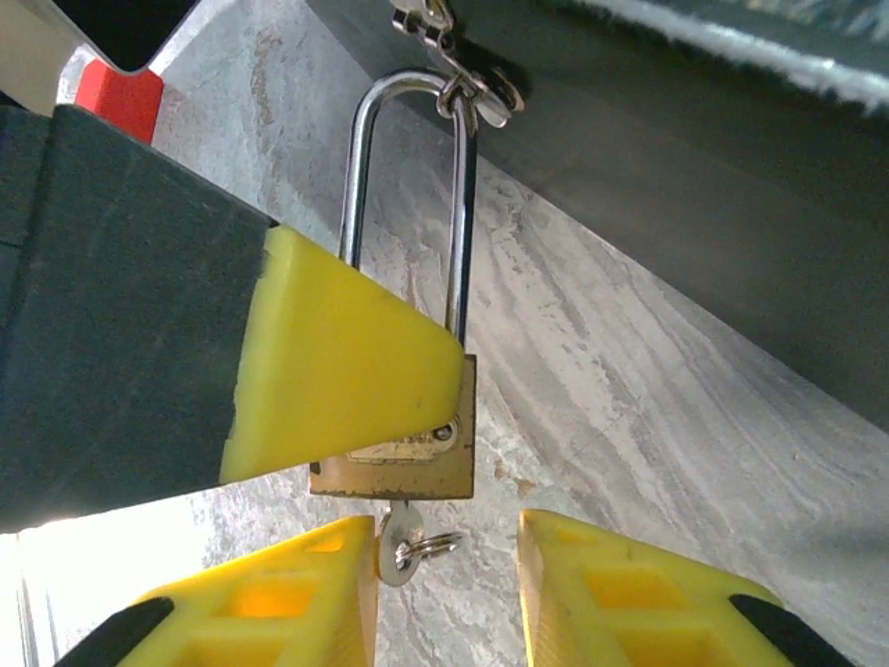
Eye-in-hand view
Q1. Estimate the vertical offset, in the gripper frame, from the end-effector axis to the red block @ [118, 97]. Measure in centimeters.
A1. The gripper should go 6.4 centimeters up.

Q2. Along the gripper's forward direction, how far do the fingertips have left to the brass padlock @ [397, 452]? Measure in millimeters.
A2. Approximately 8 millimeters.

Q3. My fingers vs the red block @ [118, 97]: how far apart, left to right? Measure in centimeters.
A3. That's 17.3 centimeters left.

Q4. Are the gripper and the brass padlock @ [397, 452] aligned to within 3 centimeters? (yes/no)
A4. Yes

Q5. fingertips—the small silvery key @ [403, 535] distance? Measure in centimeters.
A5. Distance is 1.0 centimeters.

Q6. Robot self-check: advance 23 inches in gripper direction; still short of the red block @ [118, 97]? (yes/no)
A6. No

